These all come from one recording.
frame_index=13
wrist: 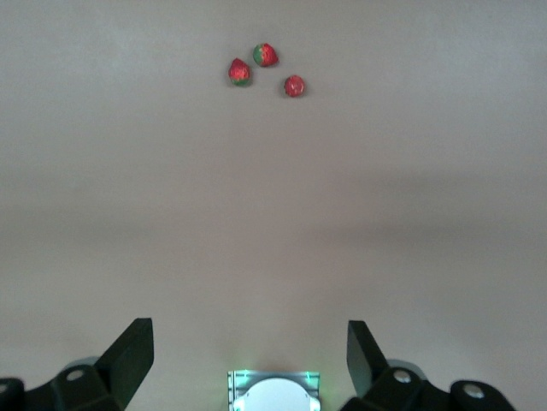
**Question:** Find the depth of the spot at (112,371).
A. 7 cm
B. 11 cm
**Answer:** B. 11 cm

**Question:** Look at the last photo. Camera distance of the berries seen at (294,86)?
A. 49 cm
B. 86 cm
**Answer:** A. 49 cm

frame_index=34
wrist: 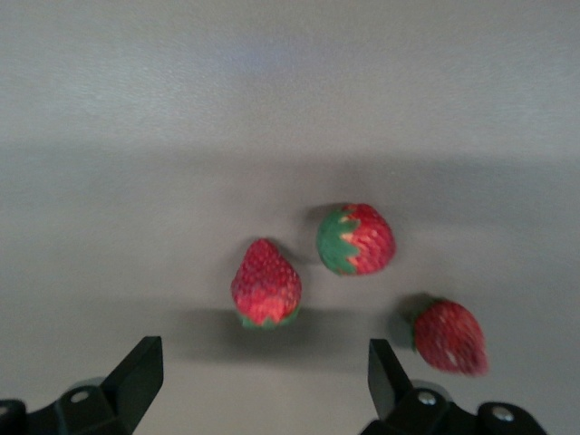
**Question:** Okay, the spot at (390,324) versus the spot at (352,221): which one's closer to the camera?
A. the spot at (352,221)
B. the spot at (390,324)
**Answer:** A. the spot at (352,221)

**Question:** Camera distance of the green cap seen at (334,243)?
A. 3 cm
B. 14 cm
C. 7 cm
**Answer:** B. 14 cm

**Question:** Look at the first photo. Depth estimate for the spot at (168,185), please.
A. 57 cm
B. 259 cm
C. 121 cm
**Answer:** A. 57 cm

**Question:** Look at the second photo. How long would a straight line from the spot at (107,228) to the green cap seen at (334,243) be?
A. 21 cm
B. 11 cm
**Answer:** B. 11 cm

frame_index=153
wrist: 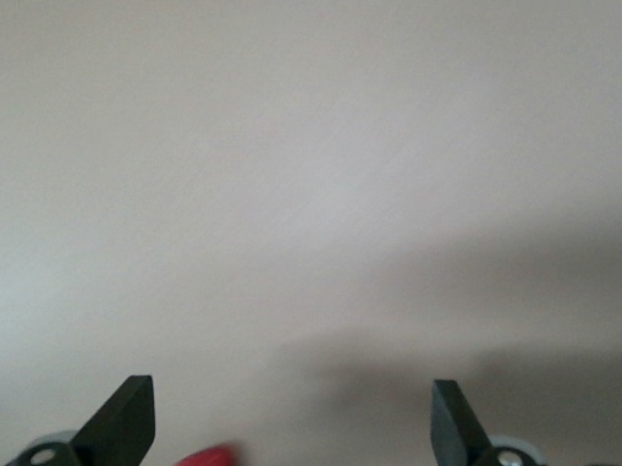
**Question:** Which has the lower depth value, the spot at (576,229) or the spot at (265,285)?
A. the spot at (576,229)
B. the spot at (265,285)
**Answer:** A. the spot at (576,229)

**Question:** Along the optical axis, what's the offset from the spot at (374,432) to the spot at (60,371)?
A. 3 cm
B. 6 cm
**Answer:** B. 6 cm

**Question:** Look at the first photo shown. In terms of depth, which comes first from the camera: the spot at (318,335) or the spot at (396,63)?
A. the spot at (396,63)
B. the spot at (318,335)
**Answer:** A. the spot at (396,63)

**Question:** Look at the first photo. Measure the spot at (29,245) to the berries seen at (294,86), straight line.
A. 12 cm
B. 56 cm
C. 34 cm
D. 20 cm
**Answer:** B. 56 cm

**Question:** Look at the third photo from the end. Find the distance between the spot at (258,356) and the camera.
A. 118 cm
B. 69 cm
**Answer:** B. 69 cm

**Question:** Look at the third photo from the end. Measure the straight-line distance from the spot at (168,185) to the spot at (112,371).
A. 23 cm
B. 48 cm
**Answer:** B. 48 cm

